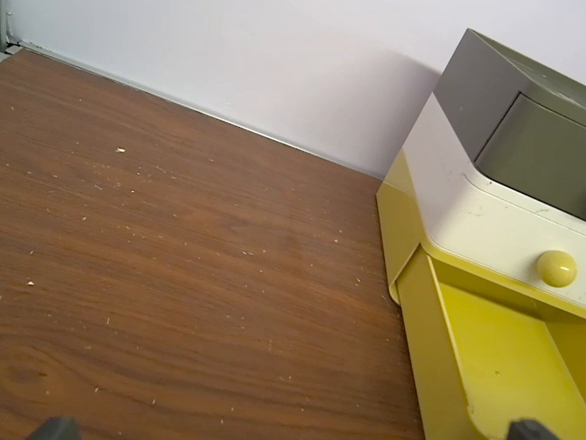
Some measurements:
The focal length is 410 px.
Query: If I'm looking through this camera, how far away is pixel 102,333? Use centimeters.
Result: About 27 cm
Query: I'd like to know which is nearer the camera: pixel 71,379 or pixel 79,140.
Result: Pixel 71,379
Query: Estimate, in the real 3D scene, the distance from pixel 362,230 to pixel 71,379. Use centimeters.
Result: About 32 cm
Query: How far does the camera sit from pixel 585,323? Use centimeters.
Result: About 41 cm
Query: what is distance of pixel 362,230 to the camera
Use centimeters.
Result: About 48 cm
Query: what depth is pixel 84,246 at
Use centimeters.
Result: About 31 cm
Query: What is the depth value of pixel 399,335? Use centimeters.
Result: About 37 cm
